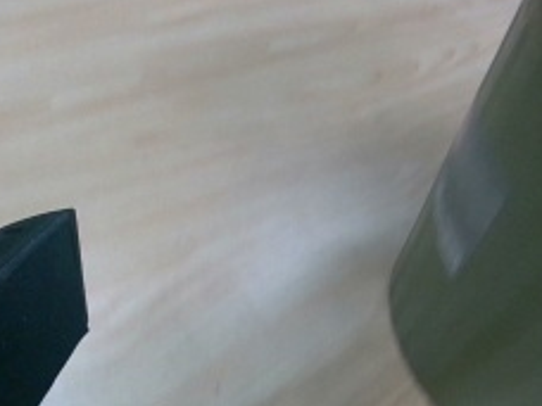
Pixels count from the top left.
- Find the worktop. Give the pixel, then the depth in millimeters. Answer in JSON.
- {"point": [129, 110], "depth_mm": 324}
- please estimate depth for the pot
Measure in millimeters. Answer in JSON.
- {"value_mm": 167}
